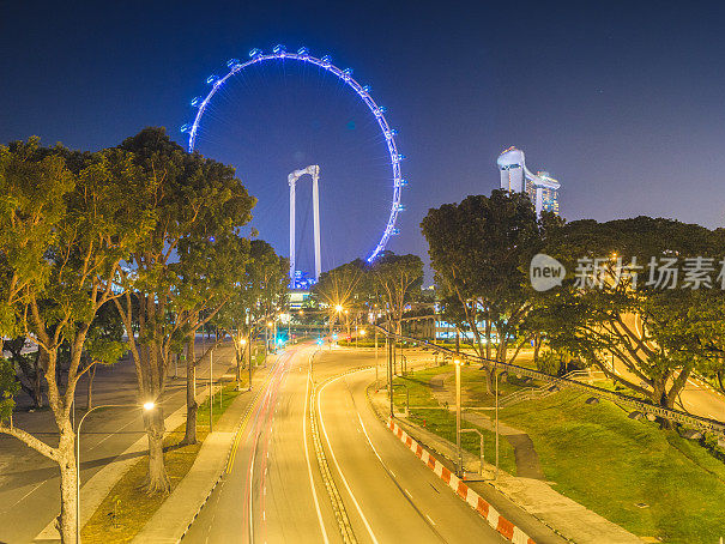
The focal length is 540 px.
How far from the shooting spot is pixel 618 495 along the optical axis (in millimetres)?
29183

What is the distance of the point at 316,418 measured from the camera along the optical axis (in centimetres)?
4904

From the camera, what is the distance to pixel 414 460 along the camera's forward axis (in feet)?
118

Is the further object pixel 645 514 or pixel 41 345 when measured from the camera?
pixel 645 514

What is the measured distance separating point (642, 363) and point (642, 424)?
5934 mm

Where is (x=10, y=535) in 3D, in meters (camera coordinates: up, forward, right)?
(-11.58, 22.46, -15.49)

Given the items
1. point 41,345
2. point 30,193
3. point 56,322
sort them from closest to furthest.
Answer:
point 30,193 < point 41,345 < point 56,322

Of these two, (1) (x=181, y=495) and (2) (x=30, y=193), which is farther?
(1) (x=181, y=495)

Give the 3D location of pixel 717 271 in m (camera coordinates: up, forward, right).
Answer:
(0.03, 29.33, 18.08)

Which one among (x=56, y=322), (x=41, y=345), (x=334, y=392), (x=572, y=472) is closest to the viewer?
(x=41, y=345)

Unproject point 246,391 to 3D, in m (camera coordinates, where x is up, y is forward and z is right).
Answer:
(-14.13, 62.91, -13.85)

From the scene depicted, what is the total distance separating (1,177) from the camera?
16.4m

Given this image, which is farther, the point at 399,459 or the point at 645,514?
the point at 399,459

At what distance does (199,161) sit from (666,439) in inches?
1325

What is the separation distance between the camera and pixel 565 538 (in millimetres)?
23580

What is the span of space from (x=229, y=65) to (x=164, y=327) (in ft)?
186

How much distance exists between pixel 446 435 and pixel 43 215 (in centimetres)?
3400

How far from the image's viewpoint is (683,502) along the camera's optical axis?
27562mm

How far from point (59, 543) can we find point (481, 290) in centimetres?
4091

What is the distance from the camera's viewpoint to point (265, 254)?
61624 millimetres

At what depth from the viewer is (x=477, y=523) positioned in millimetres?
25398

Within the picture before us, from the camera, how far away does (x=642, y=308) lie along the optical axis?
3283cm

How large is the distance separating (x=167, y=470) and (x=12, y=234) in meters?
20.5
